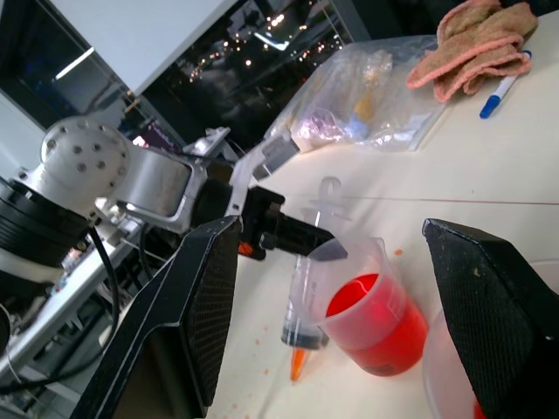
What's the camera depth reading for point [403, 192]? 16.6in
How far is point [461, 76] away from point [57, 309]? 52.0in
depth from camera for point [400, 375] 10.2in
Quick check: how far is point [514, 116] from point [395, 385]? 13.2in
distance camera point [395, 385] 10.1in
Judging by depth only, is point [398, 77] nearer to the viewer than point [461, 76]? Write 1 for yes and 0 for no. 0
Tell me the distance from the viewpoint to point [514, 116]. 15.7in
